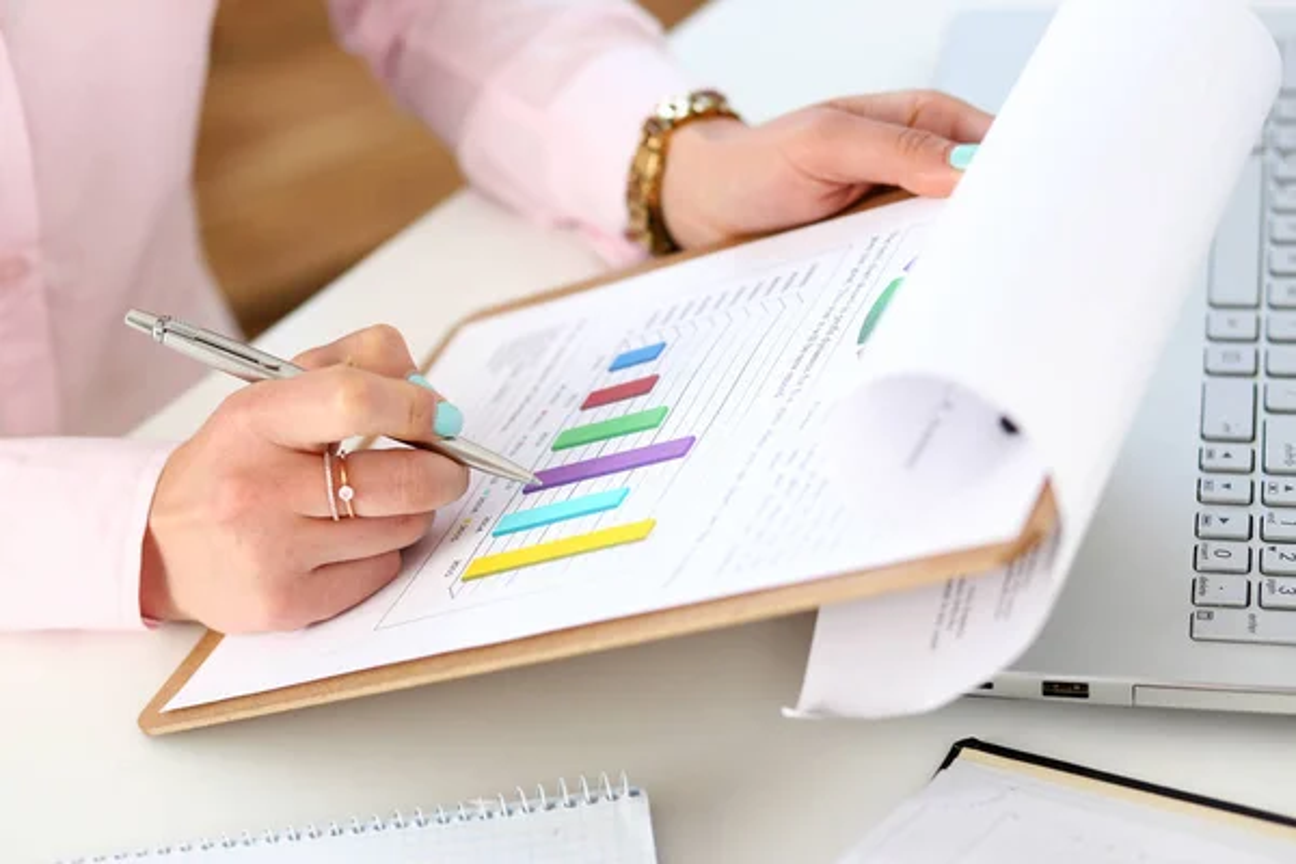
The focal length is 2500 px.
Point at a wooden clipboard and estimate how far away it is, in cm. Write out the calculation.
Position in the image: (586, 633)
Edges: (139, 718), (1046, 491)
Size in the image = √((1046 − 139)² + (718 − 491)²) = 935 px
Actual size ≈ 25.3 cm
Distance = focal length × actual size / size in the image = 2500 × 25.3 / 935 = 67.6 cm
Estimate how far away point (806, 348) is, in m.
0.75
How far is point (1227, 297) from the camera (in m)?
0.83
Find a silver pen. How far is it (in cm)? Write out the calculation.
Position in the image: (277, 370)
Edges: (126, 314), (536, 482)
Size in the image = √((536 − 126)² + (482 − 314)²) = 443 px
Actual size ≈ 13.6 cm
Distance = focal length × actual size / size in the image = 2500 × 13.6 / 443 = 76.7 cm
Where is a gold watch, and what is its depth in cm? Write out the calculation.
Position in the image: (655, 165)
Edges: (633, 240), (694, 91)
Size in the image = √((694 − 633)² + (240 − 91)²) = 161 px
Actual size ≈ 6.0 cm
Distance = focal length × actual size / size in the image = 2500 × 6.0 / 161 = 93.2 cm
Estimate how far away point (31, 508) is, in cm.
80.2
